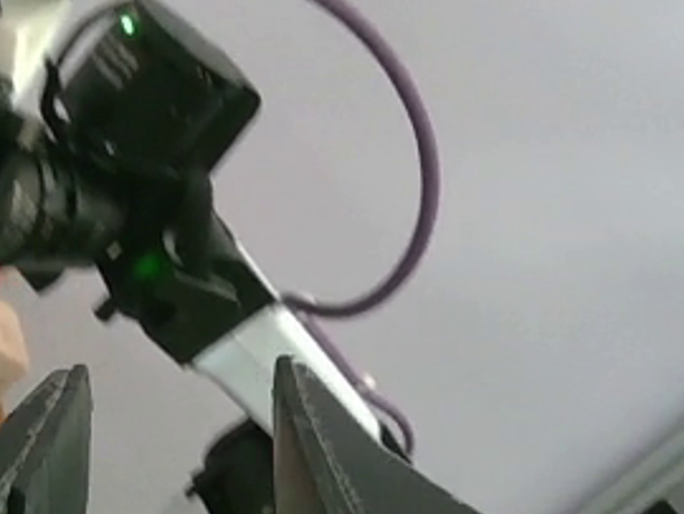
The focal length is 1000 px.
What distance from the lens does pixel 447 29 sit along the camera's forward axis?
891 millimetres

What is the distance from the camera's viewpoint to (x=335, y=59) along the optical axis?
904 mm

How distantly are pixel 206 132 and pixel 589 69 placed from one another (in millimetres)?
559

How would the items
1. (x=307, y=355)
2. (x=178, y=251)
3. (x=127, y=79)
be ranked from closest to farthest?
(x=127, y=79) < (x=178, y=251) < (x=307, y=355)

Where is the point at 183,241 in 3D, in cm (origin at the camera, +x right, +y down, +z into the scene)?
(-6.9, -0.7, 42.8)

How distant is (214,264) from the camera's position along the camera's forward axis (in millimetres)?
443

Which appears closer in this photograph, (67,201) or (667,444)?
(67,201)

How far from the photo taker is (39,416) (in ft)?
0.381

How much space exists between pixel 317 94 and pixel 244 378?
1.479ft

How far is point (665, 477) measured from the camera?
0.906m

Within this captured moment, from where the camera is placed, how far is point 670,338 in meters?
0.901

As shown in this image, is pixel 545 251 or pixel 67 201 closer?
pixel 67 201

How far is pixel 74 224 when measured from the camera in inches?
15.17

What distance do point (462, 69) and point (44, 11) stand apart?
60.8cm

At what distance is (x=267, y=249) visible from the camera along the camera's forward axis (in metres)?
0.929

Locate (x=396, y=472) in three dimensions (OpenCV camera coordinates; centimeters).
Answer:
(0.5, 2.2, 10.3)

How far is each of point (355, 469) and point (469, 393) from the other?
0.831 metres

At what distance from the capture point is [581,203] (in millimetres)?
894

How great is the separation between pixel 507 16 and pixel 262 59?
0.217m

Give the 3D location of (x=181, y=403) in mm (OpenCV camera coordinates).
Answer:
(-156, 142, 949)

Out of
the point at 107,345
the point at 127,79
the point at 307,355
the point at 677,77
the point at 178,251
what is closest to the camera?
the point at 127,79

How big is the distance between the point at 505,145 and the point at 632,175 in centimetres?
10.8

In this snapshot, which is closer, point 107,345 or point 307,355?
point 307,355
